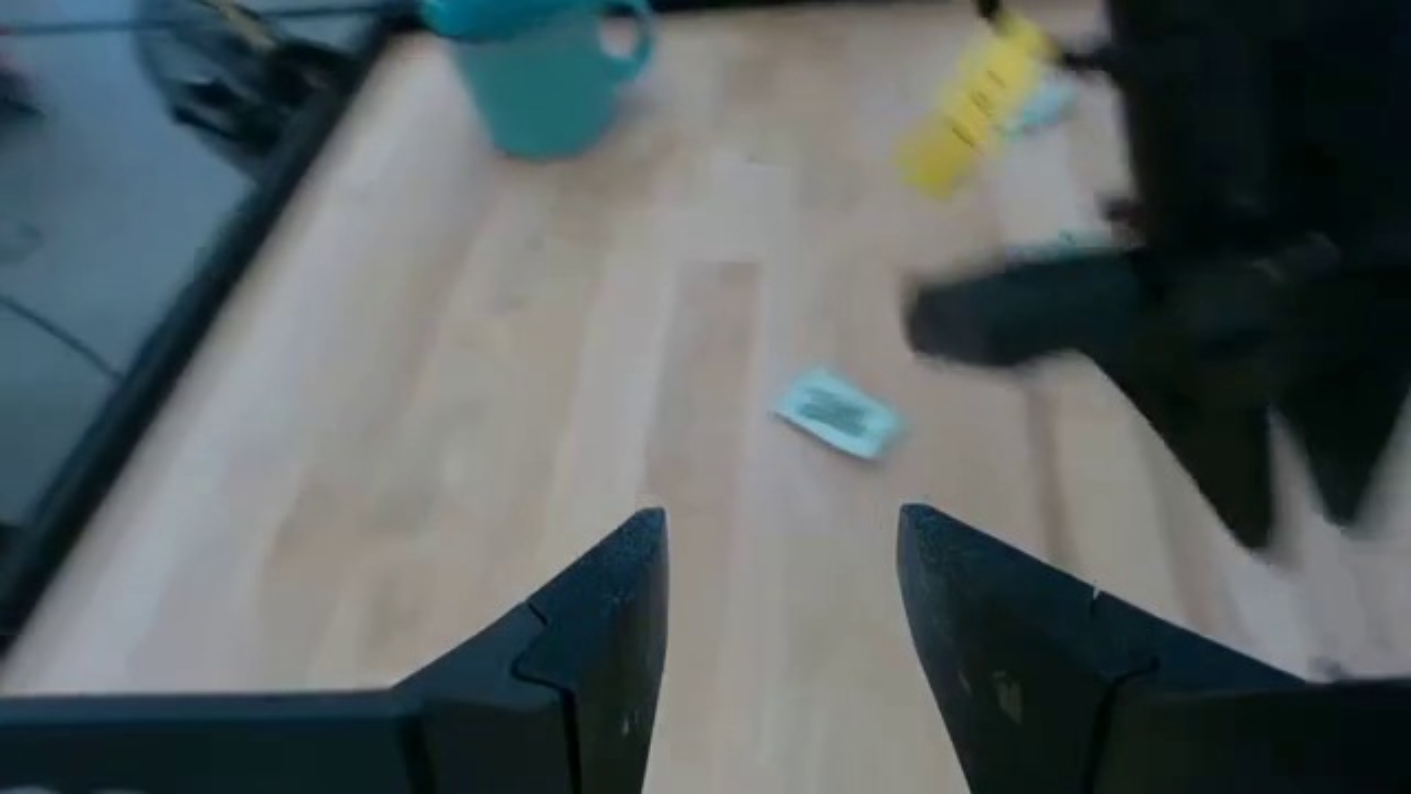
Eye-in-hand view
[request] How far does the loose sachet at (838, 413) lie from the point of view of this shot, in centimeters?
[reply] 36.1
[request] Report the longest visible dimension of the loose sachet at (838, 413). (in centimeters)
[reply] 5.9
